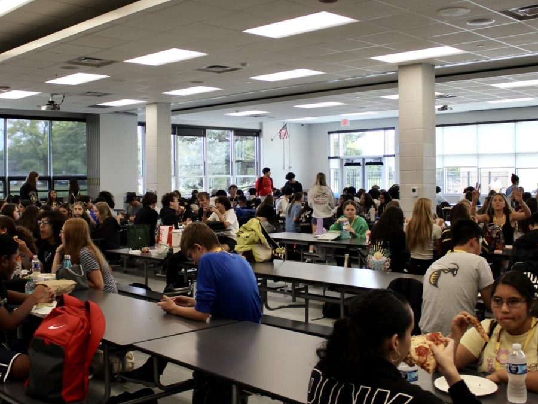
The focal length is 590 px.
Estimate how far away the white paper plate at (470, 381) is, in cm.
230.1
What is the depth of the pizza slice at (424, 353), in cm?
218.2
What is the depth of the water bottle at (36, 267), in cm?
493.8
